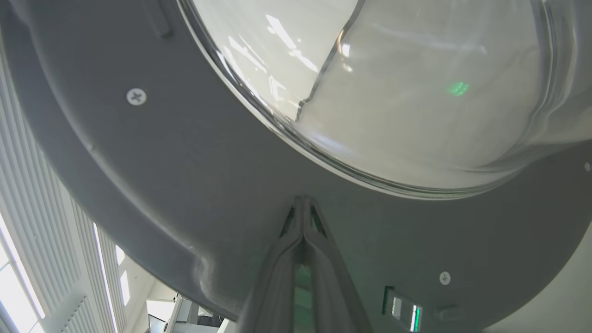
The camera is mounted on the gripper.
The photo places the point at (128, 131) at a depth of 8.6 centimeters.
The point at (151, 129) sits 8.5 centimeters from the camera.
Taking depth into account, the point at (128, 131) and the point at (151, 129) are 0.9 centimeters apart.
